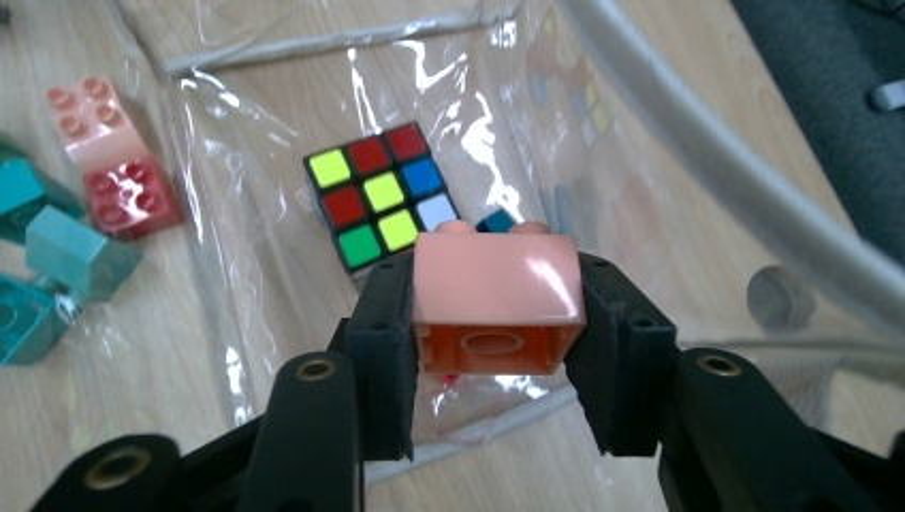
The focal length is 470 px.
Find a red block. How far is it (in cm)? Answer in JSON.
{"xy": [137, 208], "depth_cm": 22.1}
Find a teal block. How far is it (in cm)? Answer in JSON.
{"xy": [88, 261], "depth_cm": 20.2}
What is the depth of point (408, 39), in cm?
29.1
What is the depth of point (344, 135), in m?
0.270
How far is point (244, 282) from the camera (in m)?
0.241
